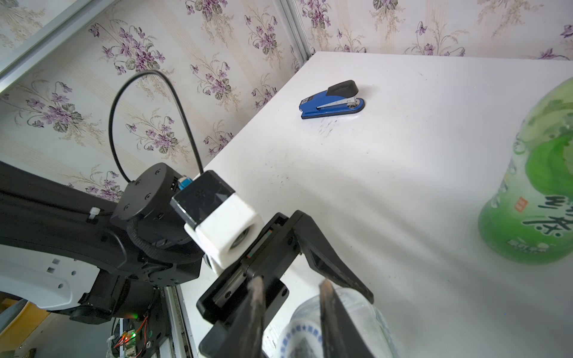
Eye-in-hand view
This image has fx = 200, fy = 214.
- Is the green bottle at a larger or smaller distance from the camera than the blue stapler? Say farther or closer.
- Closer.
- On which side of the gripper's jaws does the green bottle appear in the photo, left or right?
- Right.
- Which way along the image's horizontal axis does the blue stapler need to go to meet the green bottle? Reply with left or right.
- Right.
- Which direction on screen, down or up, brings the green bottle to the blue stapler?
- Up.
